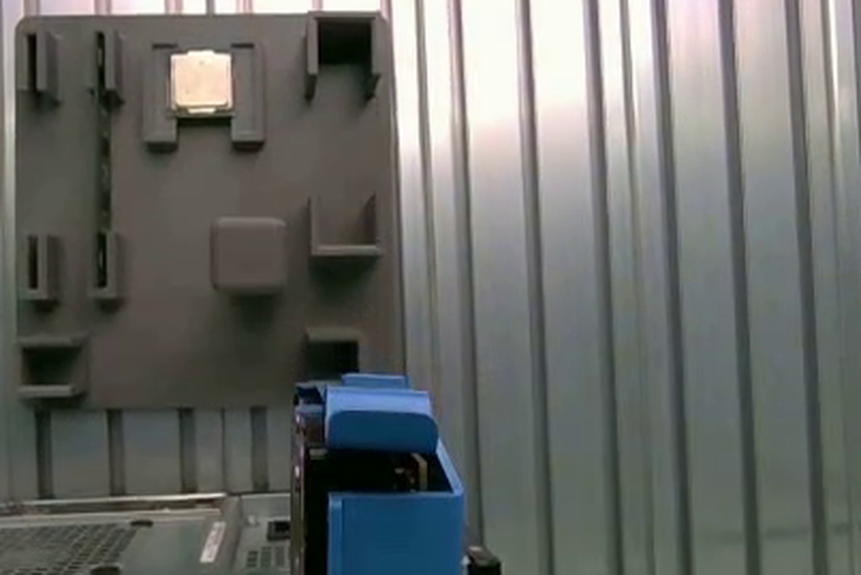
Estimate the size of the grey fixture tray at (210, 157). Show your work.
Physical size ≈ 21.3 cm
Edges: (205, 17), (210, 404)
Size in pixels = √((210 - 205)² + (404 - 17)²) = 387 px
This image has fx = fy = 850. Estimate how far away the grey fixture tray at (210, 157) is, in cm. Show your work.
Distance from the camera = focal length · physical size / size in pixels = 850 · 21.3 / 387 = 46.8 cm
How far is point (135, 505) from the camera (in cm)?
43.3
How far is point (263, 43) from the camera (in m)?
0.47
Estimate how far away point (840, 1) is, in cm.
48.4
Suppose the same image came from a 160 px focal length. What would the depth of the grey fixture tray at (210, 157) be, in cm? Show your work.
Distance from the camera = focal length · physical size / size in pixels = 160 · 21.3 / 387 = 8.8 cm
